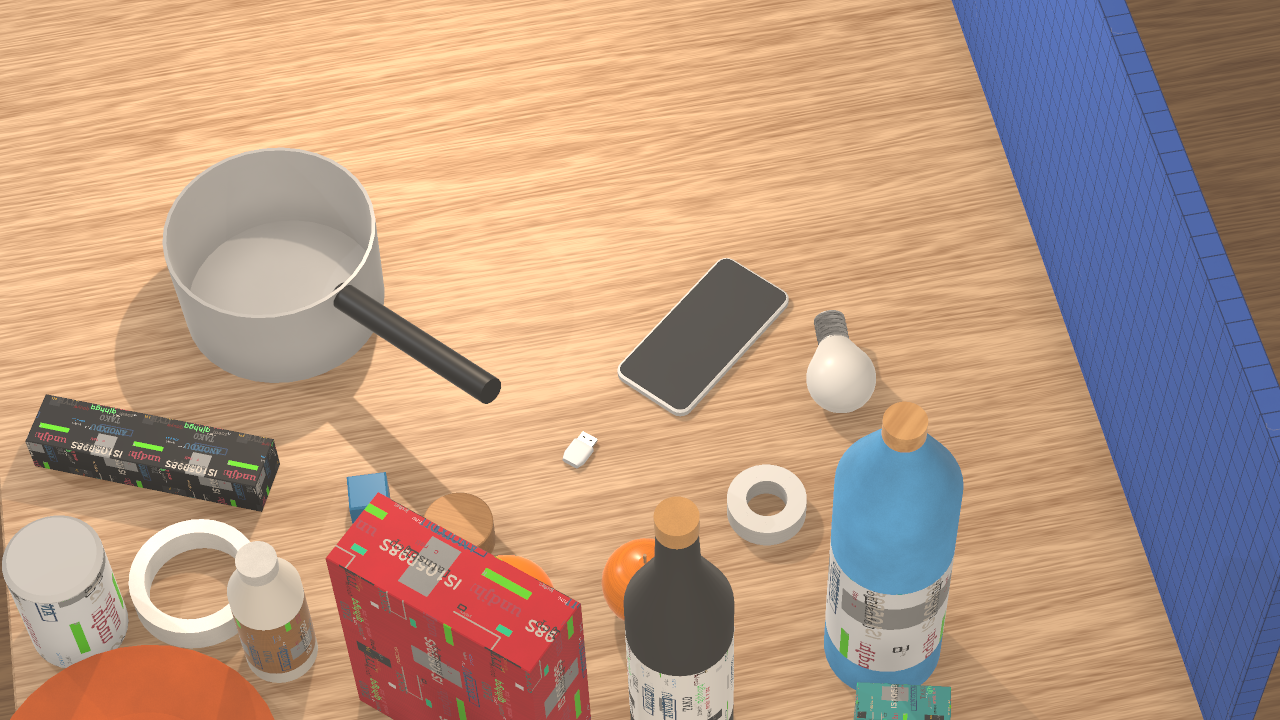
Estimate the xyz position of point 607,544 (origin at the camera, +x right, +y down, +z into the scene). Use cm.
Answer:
(-2.5, 14.3, 209.1)

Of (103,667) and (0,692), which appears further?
(0,692)

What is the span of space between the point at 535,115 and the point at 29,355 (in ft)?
1.562

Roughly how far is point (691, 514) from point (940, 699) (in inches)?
11.00

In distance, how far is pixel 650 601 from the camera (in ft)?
5.953

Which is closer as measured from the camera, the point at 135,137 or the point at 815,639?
the point at 815,639

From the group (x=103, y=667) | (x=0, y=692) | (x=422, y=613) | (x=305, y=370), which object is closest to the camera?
(x=422, y=613)

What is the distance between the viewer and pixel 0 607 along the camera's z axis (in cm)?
315.8

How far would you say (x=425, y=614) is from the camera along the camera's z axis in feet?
5.964

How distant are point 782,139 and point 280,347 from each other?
47.7 centimetres

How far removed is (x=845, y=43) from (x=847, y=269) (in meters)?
0.246

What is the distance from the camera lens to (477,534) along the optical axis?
6.777 ft

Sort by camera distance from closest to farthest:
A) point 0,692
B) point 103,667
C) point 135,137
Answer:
1. point 103,667
2. point 135,137
3. point 0,692

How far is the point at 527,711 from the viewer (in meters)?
1.844

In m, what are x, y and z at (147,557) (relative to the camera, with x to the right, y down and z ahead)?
(-0.377, 0.151, 2.067)

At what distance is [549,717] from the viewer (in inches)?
73.72

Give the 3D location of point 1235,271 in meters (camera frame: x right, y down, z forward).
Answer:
(0.747, -0.111, 3.385)

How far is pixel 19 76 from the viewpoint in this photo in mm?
2373

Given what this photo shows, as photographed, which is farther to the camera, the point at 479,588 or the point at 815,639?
the point at 815,639

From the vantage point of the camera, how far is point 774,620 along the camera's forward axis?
2.050 meters

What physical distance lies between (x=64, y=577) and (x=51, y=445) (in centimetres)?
18.1

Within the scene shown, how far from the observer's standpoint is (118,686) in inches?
79.45

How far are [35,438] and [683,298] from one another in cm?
53.0
